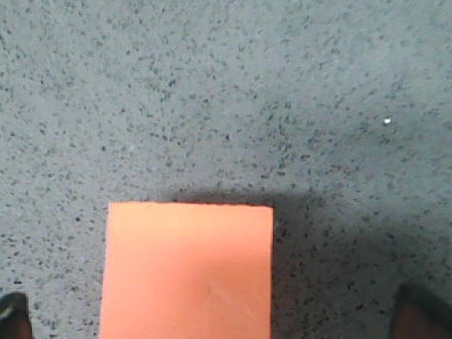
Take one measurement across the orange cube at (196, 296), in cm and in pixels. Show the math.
Real size ≈ 5.7 cm
Opposite edges: (103, 293), (270, 299)
Size in the image = √((270 - 103)² + (299 - 293)²) = 167 px
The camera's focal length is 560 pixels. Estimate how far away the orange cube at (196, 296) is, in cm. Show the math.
Distance = focal length · real size / size in the image = 560 · 5.7 / 167 = 19.1 cm
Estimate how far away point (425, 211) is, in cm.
26.6
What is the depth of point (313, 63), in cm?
28.6
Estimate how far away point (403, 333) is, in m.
0.110
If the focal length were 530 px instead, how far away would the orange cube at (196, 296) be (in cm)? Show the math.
Distance = focal length · real size / size in the image = 530 · 5.7 / 167 = 18.1 cm
